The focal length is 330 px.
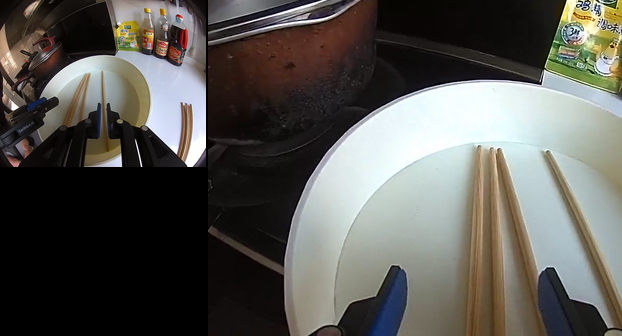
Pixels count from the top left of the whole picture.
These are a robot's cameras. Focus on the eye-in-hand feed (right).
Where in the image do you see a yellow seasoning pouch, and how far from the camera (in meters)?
[598,31], 0.390 meters

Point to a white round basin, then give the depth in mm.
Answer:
(314, 208), 164 mm

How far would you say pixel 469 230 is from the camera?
0.214 metres

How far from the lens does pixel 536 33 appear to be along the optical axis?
1.272 feet

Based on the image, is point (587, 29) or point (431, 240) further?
point (587, 29)

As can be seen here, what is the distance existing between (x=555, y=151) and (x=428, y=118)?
0.121m

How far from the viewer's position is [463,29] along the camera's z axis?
0.424 meters

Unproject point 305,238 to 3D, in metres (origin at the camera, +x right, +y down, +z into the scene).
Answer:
(-0.054, 0.033, 0.151)

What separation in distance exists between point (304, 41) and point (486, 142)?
0.169 m

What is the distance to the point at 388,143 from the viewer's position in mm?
225

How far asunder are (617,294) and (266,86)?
26.6 cm

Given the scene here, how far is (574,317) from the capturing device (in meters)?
0.077

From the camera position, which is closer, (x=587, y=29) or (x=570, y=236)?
(x=570, y=236)

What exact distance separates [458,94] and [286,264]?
17.0 cm

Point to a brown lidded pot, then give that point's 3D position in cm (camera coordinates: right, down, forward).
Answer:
[272,50], at (-8.5, -6.8, 16.8)

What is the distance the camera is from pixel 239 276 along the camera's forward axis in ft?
0.679

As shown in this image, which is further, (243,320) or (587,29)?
(587,29)

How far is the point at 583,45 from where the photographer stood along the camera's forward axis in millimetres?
403

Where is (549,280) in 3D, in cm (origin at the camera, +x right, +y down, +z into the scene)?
(4.5, 3.9, 9.9)

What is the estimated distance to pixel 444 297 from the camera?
180mm
